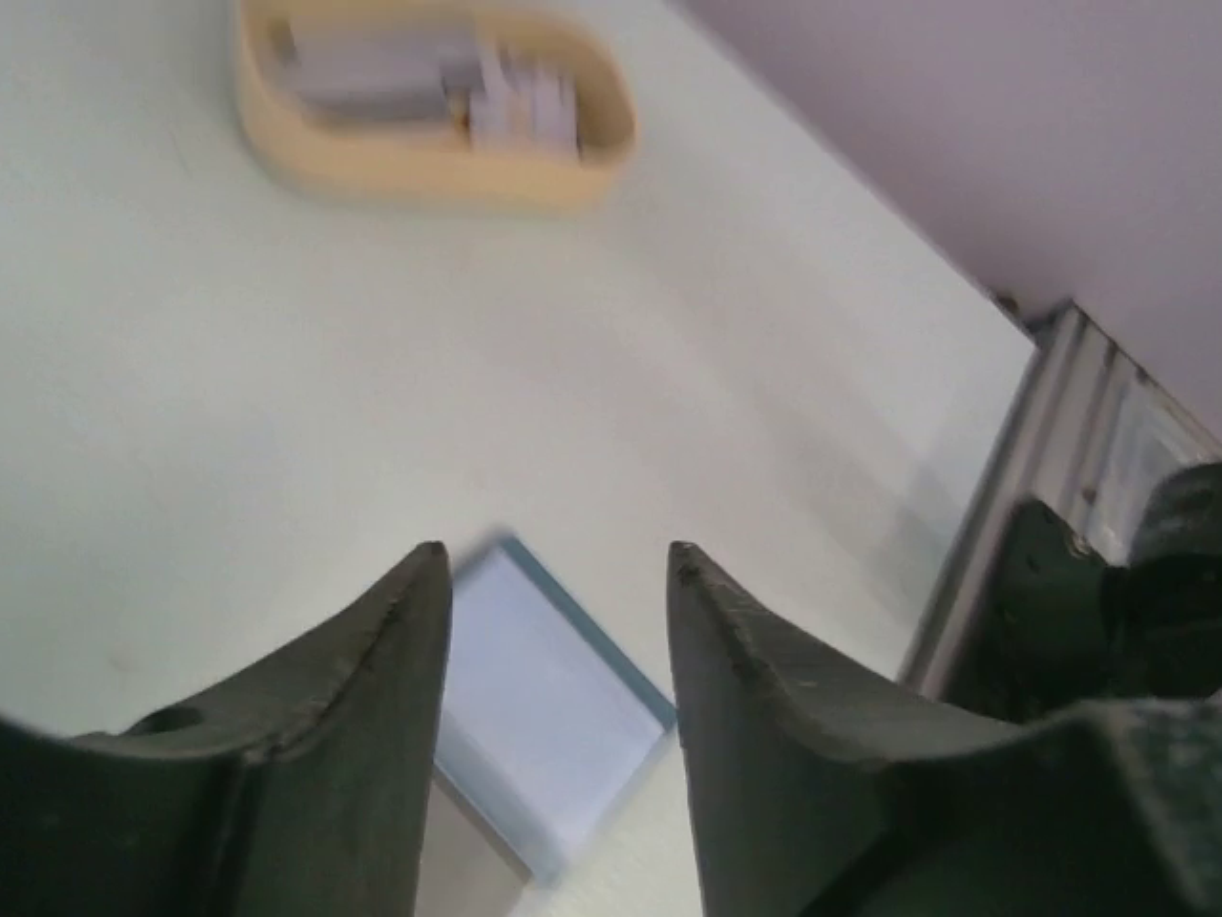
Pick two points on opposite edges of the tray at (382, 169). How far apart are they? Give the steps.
True size ≈ 19.4 cm
Opposite edges: (237, 106), (632, 106)
Size in pixels = 632 − 237 = 395 px
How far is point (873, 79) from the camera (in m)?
0.585
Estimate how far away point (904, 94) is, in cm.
58.0
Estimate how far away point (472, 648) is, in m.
0.309
